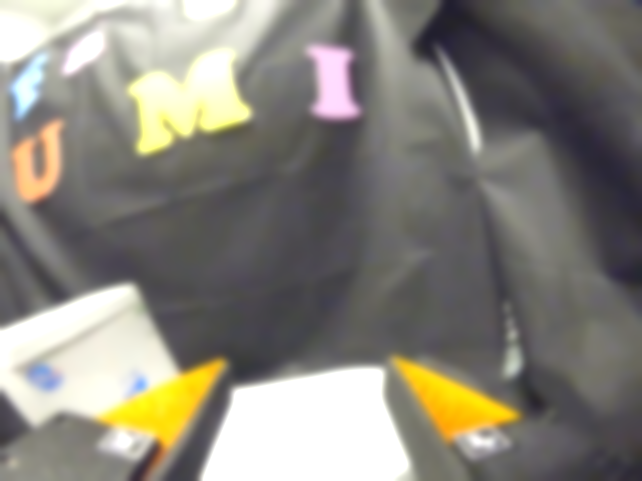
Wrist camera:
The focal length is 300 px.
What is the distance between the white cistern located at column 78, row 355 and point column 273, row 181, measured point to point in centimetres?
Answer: 80.3 cm.
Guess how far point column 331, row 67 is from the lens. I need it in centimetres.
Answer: 88.4 cm.
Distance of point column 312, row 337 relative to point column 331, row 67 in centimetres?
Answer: 111.0 cm.
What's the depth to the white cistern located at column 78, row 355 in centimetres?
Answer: 29.9 cm.
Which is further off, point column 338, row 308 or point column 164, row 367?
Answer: Point column 338, row 308.
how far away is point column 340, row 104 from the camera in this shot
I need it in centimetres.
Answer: 91.6 cm.
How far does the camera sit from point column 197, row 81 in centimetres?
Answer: 85.1 cm.
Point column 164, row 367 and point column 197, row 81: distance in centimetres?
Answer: 100.1 cm.
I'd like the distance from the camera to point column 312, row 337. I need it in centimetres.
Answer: 106.9 cm.
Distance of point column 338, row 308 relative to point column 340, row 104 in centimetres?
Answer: 81.1 cm.
